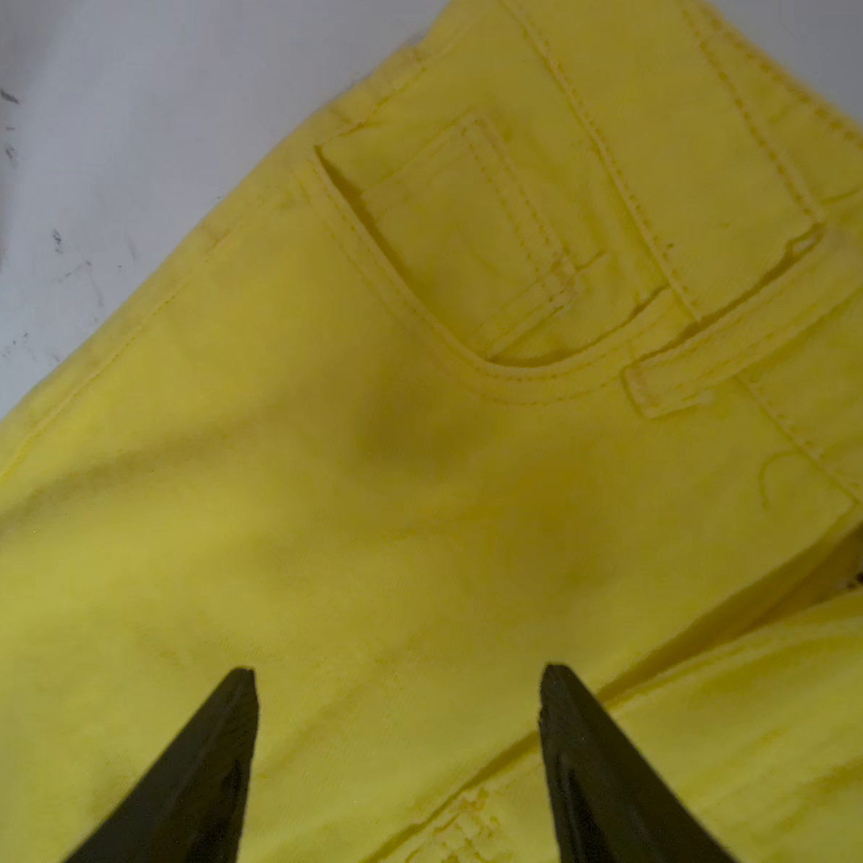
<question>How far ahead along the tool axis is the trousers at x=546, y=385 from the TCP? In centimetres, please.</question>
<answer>Approximately 6.1 centimetres</answer>
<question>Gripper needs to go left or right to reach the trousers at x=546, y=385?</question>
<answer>Right</answer>
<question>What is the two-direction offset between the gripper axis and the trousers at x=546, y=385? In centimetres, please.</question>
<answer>4.2 centimetres to the right, 3.8 centimetres up</answer>
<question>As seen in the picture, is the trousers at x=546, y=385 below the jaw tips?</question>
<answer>No</answer>
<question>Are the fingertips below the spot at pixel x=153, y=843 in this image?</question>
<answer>No</answer>
